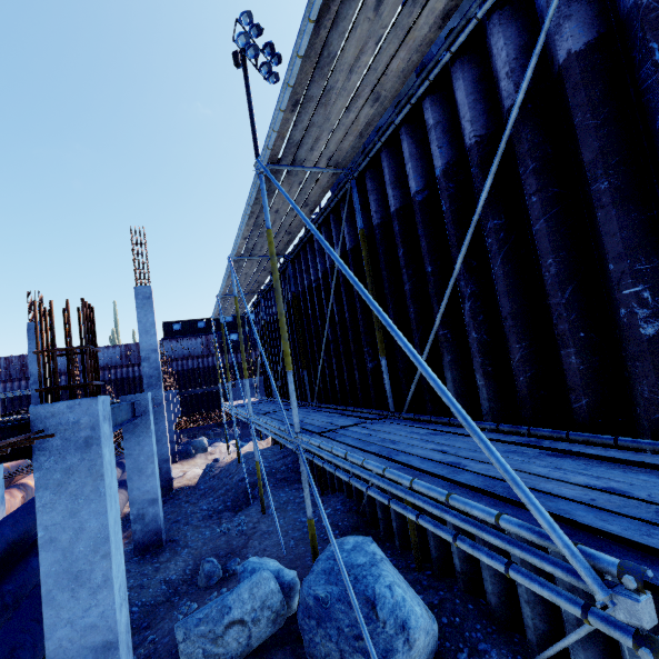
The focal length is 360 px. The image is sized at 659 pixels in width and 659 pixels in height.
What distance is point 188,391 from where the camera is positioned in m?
27.3

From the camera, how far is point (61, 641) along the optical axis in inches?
132

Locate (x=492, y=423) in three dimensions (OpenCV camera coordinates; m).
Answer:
(1.64, 0.95, 3.61)

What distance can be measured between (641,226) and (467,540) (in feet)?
7.84

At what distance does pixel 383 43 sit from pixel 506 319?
300cm

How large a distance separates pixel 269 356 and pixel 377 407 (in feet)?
24.4

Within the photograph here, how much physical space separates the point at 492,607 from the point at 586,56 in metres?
5.32

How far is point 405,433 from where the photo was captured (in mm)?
4044

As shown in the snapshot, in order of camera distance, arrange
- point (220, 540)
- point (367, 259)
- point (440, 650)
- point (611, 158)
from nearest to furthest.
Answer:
point (611, 158) → point (440, 650) → point (367, 259) → point (220, 540)

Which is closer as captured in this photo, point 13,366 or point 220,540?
point 220,540

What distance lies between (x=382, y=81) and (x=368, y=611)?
5548 millimetres

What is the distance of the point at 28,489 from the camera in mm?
17988

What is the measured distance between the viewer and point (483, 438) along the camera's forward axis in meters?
1.67

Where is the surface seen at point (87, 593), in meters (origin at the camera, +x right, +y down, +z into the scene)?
(-2.42, 2.64, 3.49)

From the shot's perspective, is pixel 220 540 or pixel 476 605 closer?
pixel 476 605

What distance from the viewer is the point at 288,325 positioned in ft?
34.5

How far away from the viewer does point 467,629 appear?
4.02m

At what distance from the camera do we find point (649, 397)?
8.13ft

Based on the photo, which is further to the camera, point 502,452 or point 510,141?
point 510,141

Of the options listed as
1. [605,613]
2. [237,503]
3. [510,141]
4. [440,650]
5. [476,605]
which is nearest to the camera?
[605,613]

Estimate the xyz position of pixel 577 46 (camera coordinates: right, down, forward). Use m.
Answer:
(1.83, -2.10, 2.69)

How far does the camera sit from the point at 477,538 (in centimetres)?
415

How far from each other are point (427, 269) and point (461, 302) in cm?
71
